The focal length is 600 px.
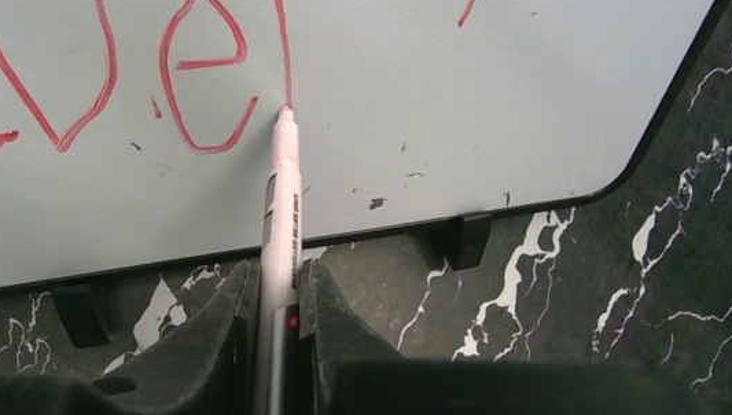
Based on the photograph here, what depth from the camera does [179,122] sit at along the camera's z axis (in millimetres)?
178

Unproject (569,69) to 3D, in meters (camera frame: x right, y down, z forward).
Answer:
(0.068, -0.047, 0.207)

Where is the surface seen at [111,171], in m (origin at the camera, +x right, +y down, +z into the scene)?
(-0.081, -0.012, 0.183)

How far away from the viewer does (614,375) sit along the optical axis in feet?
0.117

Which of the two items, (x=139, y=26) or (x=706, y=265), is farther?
(x=706, y=265)

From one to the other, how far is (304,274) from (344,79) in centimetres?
7.4

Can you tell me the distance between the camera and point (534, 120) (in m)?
0.220

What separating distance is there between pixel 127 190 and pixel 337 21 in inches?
3.44

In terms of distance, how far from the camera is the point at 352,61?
181 millimetres

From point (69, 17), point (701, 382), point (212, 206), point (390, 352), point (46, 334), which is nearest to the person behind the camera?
point (390, 352)

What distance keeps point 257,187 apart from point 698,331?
9.52 inches

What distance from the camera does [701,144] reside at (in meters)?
0.330

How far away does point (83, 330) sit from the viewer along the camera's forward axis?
224 millimetres

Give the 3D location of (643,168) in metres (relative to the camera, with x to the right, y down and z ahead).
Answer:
(0.141, -0.020, 0.317)

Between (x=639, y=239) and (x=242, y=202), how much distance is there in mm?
208

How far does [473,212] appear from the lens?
0.814 ft

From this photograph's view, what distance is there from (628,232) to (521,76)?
144mm

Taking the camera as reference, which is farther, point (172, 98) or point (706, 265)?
point (706, 265)

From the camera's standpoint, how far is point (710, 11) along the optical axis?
20.7cm

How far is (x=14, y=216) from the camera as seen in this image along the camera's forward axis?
0.184m

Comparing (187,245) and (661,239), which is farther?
(661,239)

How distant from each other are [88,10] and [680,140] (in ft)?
0.972

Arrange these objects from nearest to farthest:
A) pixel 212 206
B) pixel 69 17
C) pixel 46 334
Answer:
pixel 69 17
pixel 212 206
pixel 46 334
